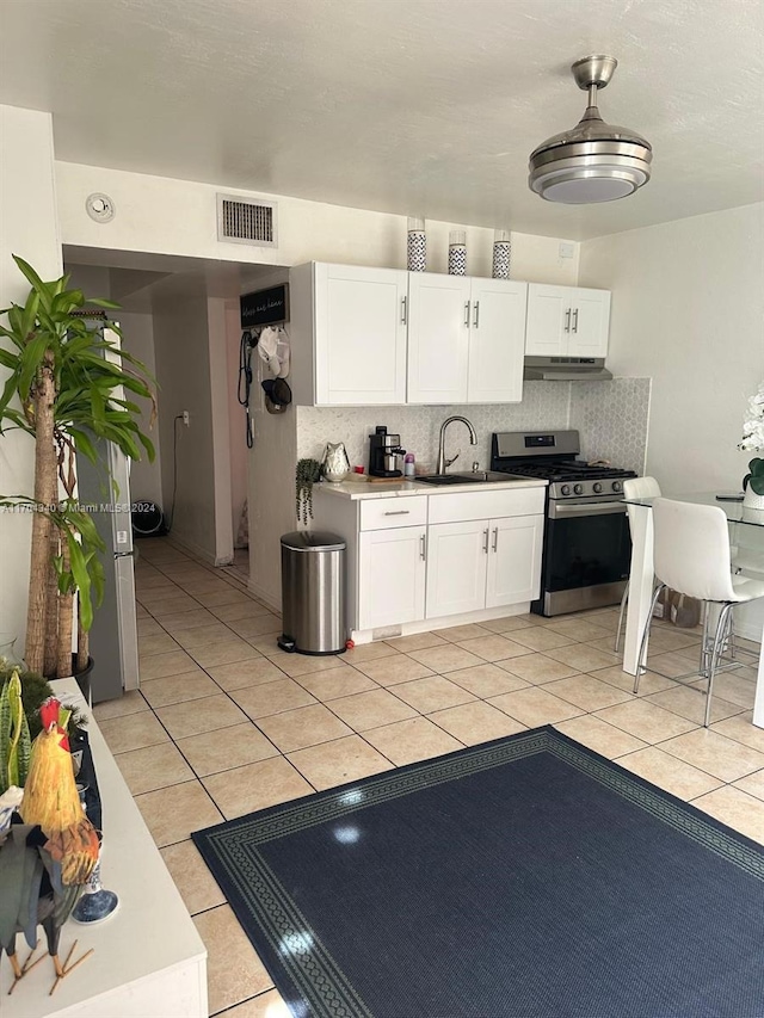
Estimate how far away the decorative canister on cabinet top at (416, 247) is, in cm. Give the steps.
Endpoints: (417, 218), (417, 272)
Physical span: about 32.5 cm
Span in the image = 272 - 218 = 54 px
Focal length: about 710 px
Depth = focal length * physical span / span in the image = 710 * 32.5 / 54 = 427.3 cm
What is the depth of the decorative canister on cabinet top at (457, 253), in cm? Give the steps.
Endpoints: (458, 230), (457, 275)
Physical span: about 27.9 cm
Span in the image = sqrt((458 - 457)^2 + (275 - 230)^2) = 45 px
Depth = focal length * physical span / span in the image = 710 * 27.9 / 45 = 440.2 cm
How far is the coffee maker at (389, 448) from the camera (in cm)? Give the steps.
Endpoints: (386, 426), (386, 478)
Physical span: about 33.1 cm
Span in the image = 478 - 426 = 52 px
Depth = focal length * physical span / span in the image = 710 * 33.1 / 52 = 451.9 cm
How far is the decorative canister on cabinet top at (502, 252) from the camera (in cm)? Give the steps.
Endpoints: (502, 230), (500, 279)
Physical span: about 31.6 cm
Span in the image = sqrt((502 - 500)^2 + (279 - 230)^2) = 49 px
Depth = focal length * physical span / span in the image = 710 * 31.6 / 49 = 457.9 cm
